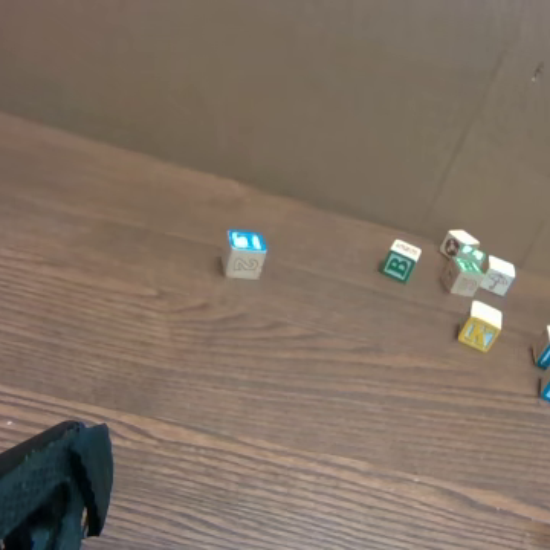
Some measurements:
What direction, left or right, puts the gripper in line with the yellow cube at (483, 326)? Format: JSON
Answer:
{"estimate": "right"}
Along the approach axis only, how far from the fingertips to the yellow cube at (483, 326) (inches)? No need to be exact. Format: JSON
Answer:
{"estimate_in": 12}
